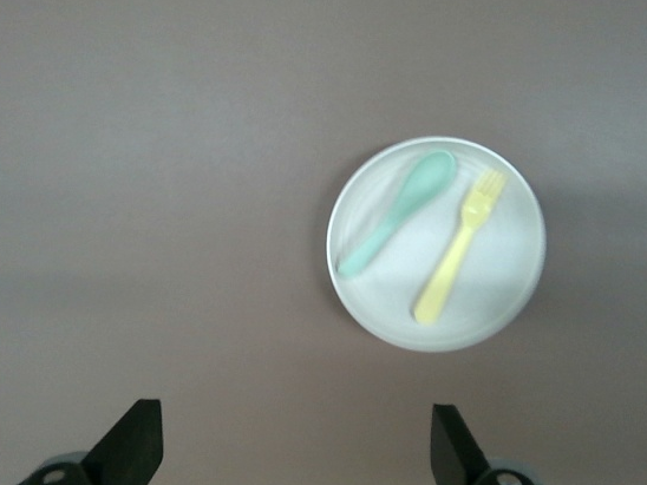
(1) How much distance separates the camera from the surface at (x=544, y=327), in centimetres?
Solution: 45.5
(2) Which is closest to the camera between the surface at (x=72, y=151) and the surface at (x=56, y=472)?
Solution: surface at (x=56, y=472)
(3) What distance separates the surface at (x=8, y=371) from the camera, in centimetres?
Solution: 48.2
